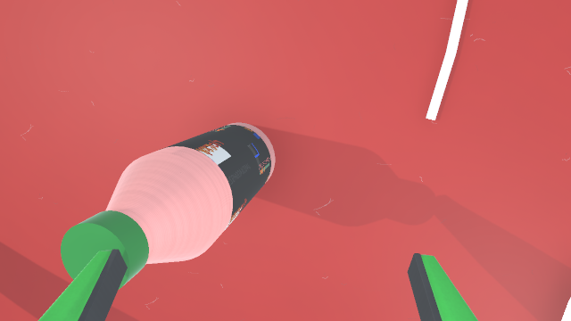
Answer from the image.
- the bottle at column 175, row 201 left or right of hand: Left.
- distance camera to the bottle at column 175, row 201: 16 cm.
- distance from fingertips to the spot at pixel column 62, row 289: 36 cm.
- L/R of the spot at pixel column 514, row 212 w.r.t. gripper: Right.
- the spot at pixel column 506, row 201 distance (gripper tips): 23 cm.
